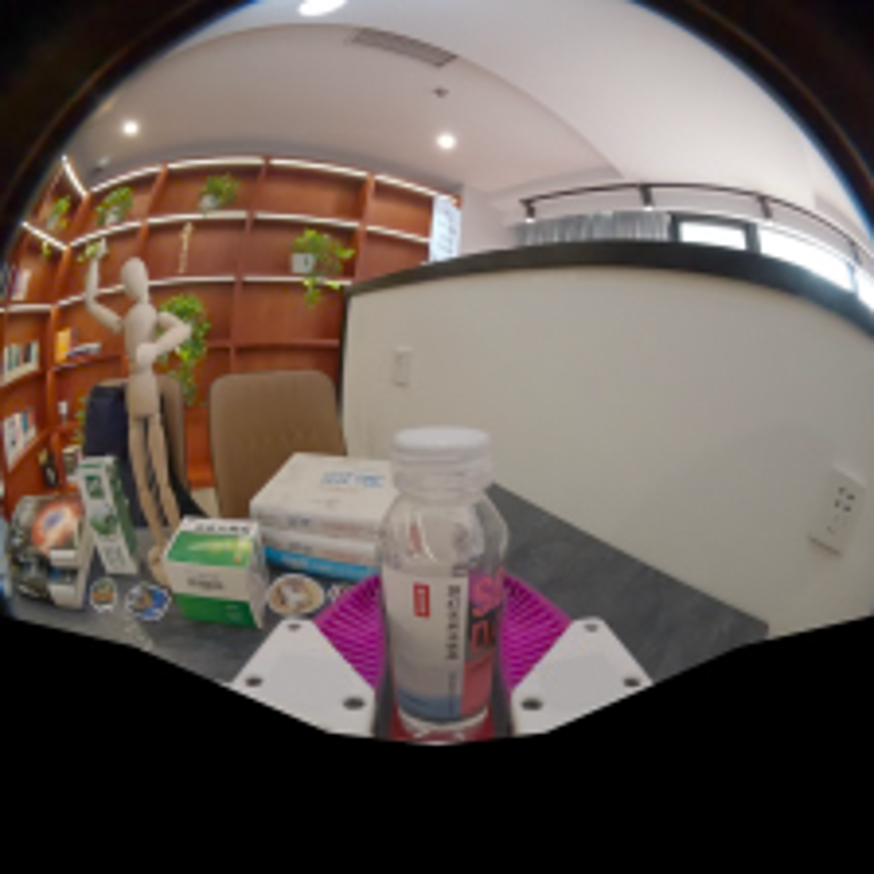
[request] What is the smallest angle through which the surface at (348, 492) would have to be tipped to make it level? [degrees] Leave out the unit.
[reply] 2
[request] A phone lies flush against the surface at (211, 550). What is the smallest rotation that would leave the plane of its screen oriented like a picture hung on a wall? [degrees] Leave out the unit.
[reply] 88
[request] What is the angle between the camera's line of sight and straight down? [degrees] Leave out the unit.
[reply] 74
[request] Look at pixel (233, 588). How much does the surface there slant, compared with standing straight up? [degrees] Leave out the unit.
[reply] 2
